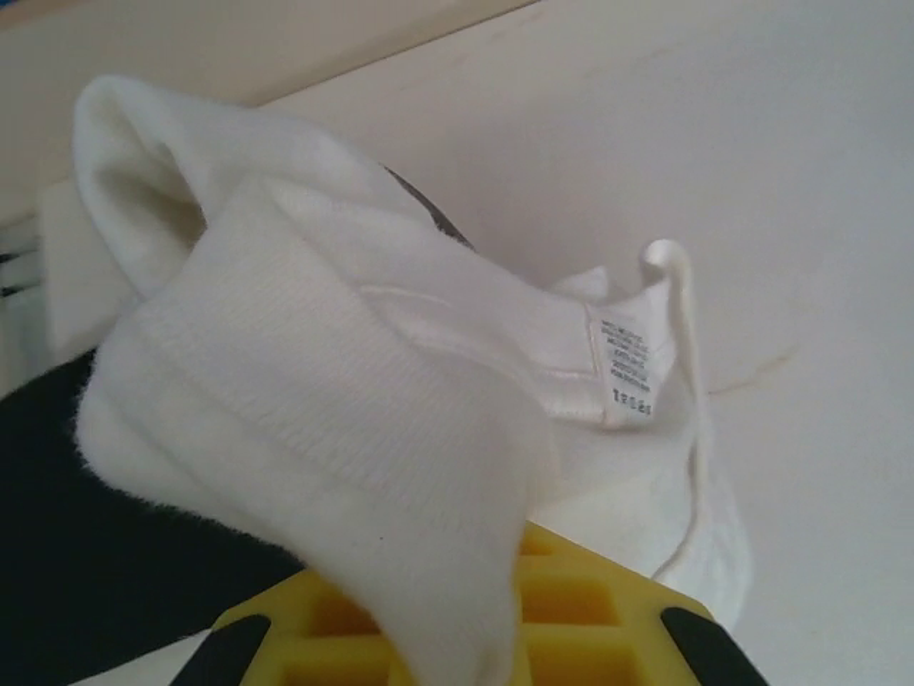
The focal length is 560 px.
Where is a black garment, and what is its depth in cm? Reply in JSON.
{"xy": [109, 575], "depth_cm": 30.9}
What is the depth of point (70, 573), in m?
0.312
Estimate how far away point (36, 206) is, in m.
0.436
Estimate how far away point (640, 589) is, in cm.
6.8
